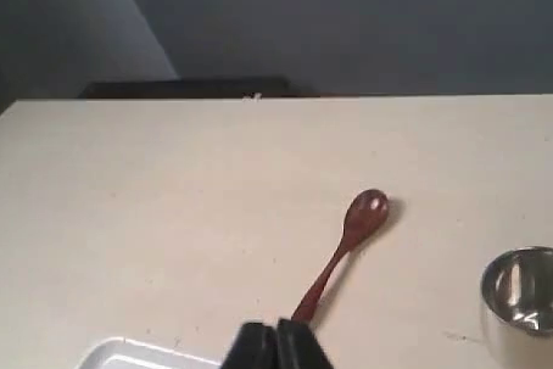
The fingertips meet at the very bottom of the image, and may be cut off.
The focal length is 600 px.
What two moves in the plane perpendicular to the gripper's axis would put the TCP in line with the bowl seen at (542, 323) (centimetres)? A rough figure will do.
right 18, down 14

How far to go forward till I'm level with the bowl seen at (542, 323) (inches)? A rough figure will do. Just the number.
9

